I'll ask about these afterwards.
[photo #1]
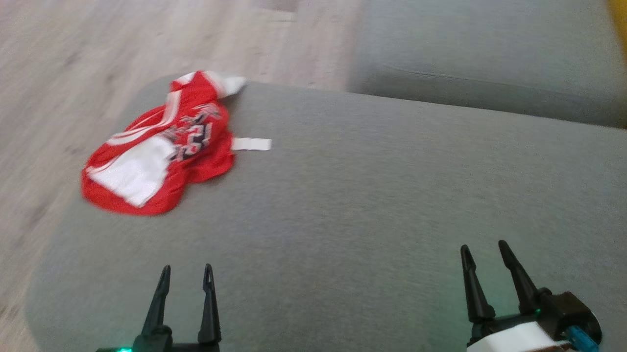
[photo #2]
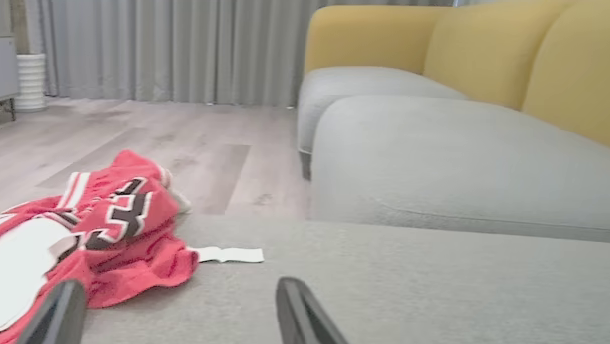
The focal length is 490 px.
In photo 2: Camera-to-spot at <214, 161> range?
About 7.2 feet

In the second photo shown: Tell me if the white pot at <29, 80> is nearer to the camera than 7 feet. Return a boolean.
False

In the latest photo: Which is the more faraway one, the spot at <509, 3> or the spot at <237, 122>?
The spot at <237, 122>

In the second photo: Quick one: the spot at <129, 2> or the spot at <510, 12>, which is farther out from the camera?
The spot at <129, 2>

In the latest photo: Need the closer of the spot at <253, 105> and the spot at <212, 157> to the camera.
The spot at <212, 157>

